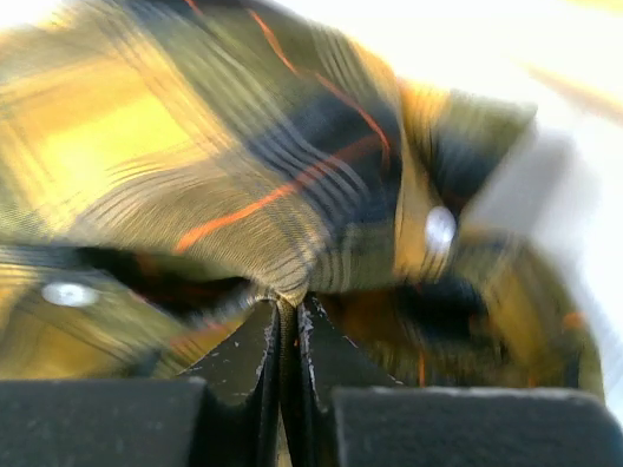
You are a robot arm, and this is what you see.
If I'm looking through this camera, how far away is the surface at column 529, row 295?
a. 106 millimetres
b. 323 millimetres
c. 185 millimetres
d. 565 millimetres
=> c. 185 millimetres
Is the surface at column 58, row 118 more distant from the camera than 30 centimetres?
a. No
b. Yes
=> a. No
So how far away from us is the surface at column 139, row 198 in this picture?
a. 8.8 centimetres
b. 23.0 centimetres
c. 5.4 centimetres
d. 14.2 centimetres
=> d. 14.2 centimetres
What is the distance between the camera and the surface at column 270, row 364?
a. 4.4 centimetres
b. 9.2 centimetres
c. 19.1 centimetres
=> b. 9.2 centimetres
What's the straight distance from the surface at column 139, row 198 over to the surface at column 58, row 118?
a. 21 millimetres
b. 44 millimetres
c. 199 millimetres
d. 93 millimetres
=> b. 44 millimetres
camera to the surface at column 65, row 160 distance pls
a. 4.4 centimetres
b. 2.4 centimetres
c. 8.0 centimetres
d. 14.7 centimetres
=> d. 14.7 centimetres
